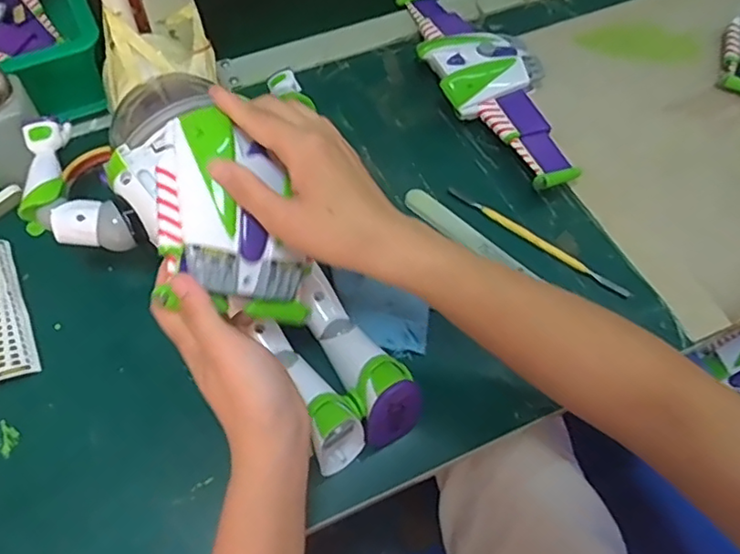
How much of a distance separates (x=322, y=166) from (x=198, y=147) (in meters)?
0.08

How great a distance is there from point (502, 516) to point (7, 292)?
0.45 metres

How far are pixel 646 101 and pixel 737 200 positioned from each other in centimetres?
12.4

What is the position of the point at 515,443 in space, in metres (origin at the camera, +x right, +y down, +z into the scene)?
(0.127, 0.147, 0.543)

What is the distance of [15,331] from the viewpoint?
1.404 ft

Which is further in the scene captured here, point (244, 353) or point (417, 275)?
point (417, 275)

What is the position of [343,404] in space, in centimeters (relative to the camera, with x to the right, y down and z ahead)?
(-1.7, 8.2, 38.7)

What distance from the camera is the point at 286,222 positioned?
32.4 cm

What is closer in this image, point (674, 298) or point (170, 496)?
point (170, 496)

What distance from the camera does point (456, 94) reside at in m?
0.55

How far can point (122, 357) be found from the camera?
0.44m

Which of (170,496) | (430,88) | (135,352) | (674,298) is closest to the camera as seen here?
(170,496)

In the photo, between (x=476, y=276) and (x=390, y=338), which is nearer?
(x=476, y=276)

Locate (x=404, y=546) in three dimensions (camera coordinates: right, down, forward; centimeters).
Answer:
(6.0, 47.7, 107.5)

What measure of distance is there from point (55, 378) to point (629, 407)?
384mm

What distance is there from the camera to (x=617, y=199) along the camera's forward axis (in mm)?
540

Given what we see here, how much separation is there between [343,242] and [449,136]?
283mm

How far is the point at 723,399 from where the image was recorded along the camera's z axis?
0.36 m

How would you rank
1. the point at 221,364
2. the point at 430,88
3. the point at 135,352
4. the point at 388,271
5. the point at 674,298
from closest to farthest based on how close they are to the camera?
1. the point at 221,364
2. the point at 388,271
3. the point at 135,352
4. the point at 674,298
5. the point at 430,88

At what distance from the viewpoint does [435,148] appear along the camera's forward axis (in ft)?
1.84

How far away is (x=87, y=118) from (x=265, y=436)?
1.290 feet

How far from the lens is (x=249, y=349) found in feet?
1.01

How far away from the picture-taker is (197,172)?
339 millimetres
